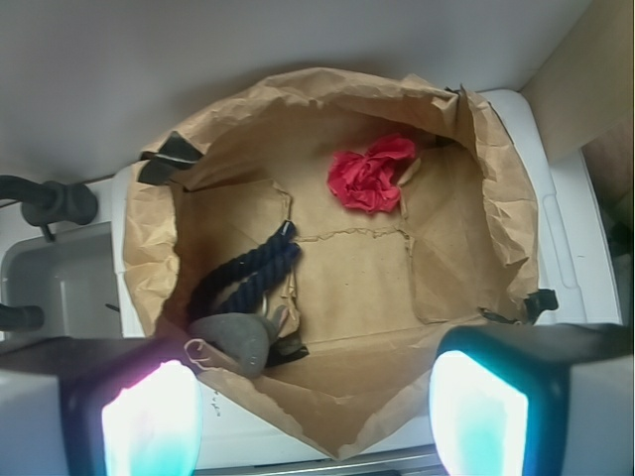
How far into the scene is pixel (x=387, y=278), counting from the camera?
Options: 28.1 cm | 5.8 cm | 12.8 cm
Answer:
28.1 cm
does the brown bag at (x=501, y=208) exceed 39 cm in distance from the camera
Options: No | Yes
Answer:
No
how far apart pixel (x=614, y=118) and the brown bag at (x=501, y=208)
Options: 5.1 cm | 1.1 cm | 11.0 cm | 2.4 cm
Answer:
11.0 cm
